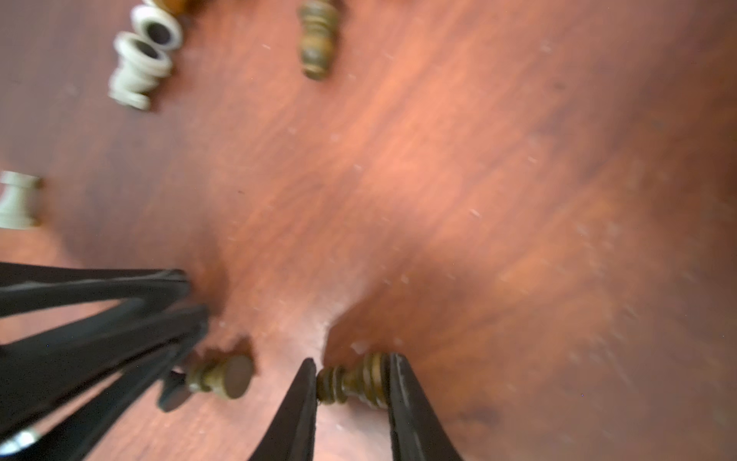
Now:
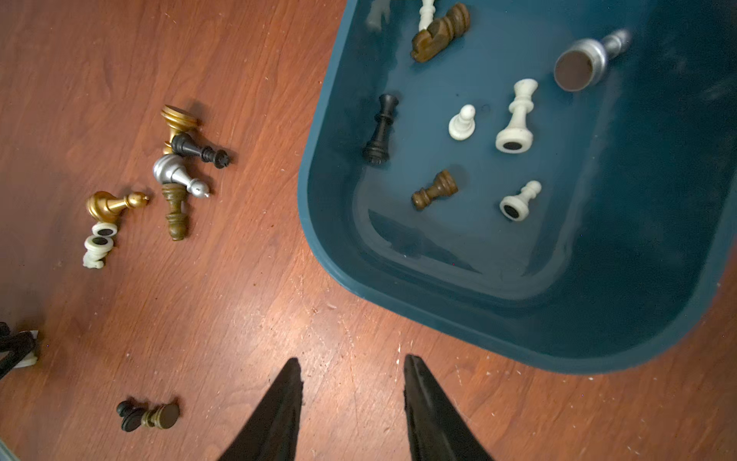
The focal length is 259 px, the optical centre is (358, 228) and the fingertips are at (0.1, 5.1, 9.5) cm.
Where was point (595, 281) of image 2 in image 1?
out of view
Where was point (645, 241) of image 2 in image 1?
out of view
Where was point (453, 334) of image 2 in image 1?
out of view
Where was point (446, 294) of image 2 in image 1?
out of view
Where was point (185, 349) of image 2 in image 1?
[285, 301]
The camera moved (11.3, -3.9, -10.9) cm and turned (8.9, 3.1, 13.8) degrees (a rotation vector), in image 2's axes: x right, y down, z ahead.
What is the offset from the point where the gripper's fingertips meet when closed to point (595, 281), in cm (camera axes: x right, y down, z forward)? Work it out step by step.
Same point in image 1: out of view, so can't triangulate
Depth by eye: about 13.4 cm
Right of the camera: about 12.4 cm
Down from the camera: about 2.6 cm
From the fingertips = (right, down, depth) - fingertips = (12.4, 2.6, 13.4) - (0.1, 5.1, 9.5) = (12.3, -2.5, 3.9) cm
Would closing now pinch that exact spot? no
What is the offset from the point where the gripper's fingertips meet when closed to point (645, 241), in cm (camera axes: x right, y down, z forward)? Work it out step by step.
Same point in image 1: out of view, so can't triangulate
Depth by eye: about 11.4 cm
Right of the camera = (x - centre x) * depth / focal length = (645 - 358) * 11.4 / 259 = 12.6 cm
Down from the camera = (y - centre y) * depth / focal length = (241 - 228) * 11.4 / 259 = 0.6 cm
From the fingertips = (right, down, depth) - fingertips = (12.6, 0.6, 11.4) - (0.1, 5.1, 9.5) = (12.5, -4.5, 1.9) cm
Would closing now pinch that exact spot? no
